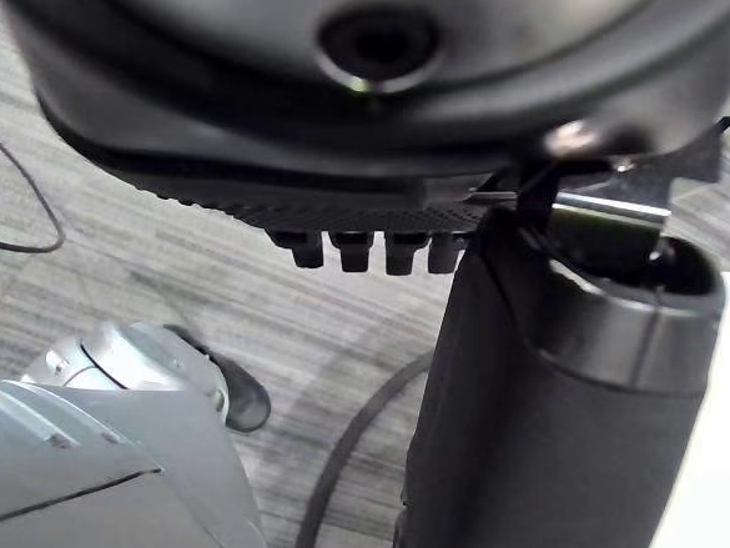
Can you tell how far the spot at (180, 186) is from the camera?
~6.8 centimetres.

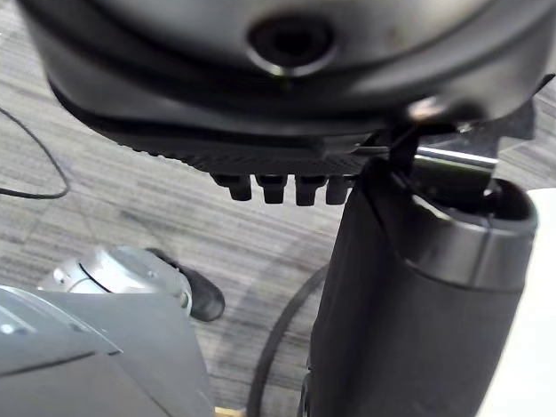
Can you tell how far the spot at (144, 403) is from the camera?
~13.1 centimetres.

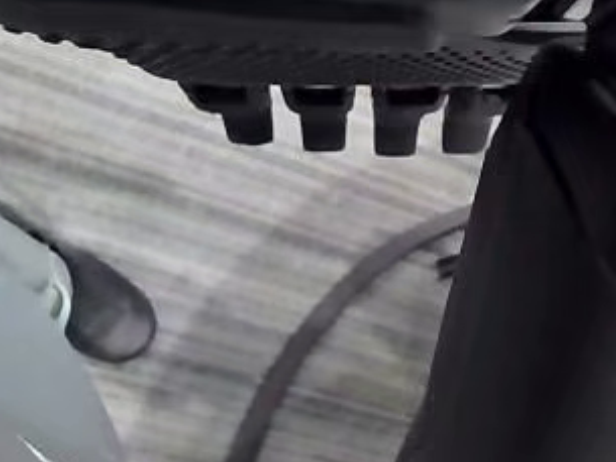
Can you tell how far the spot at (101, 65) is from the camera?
~58.5 centimetres.

